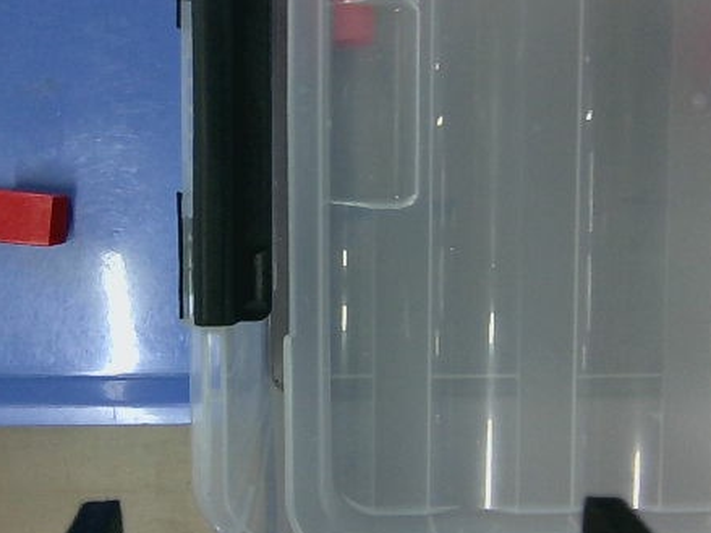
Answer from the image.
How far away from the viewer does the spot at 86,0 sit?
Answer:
The camera is 44.8 cm from the spot at 86,0.
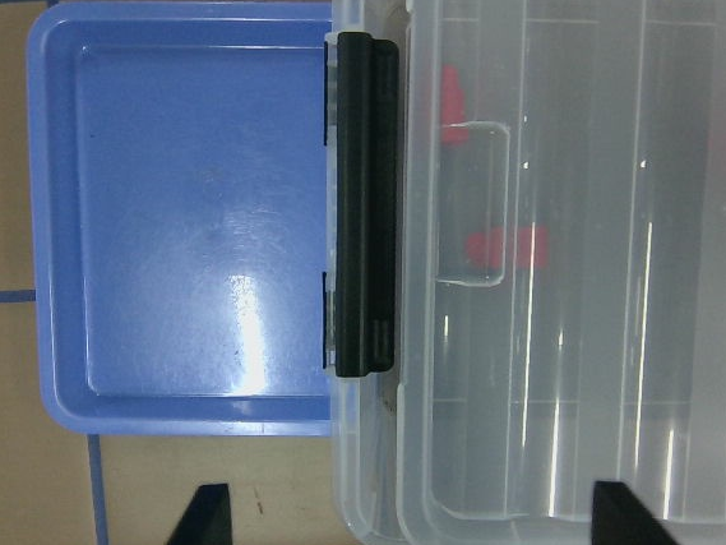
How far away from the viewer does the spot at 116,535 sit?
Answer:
The camera is 51.2 cm from the spot at 116,535.
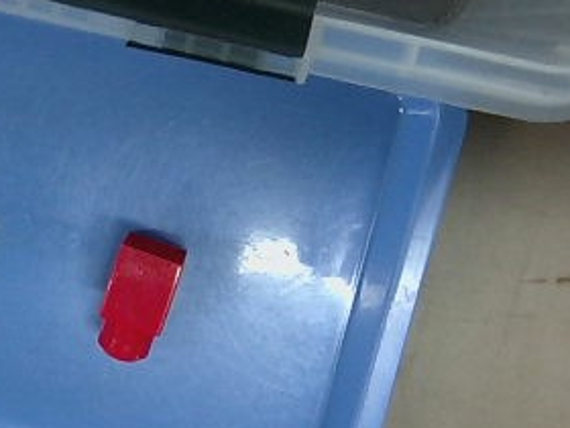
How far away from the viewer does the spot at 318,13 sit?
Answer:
The camera is 28.9 cm from the spot at 318,13.
